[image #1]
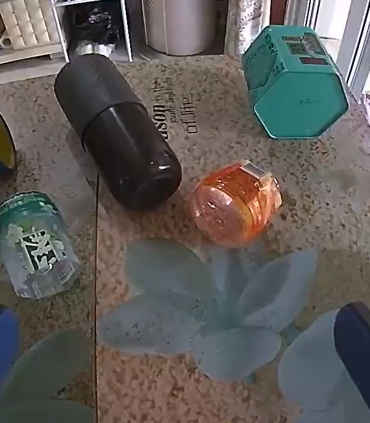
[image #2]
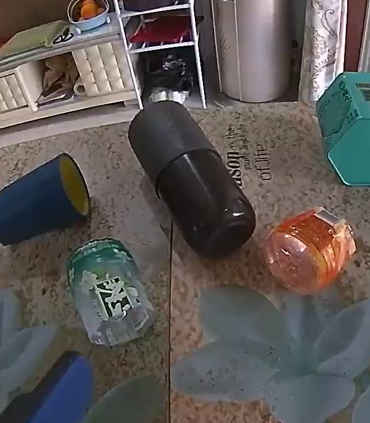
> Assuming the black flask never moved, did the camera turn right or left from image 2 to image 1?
Right.
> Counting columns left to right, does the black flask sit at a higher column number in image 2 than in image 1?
Yes.
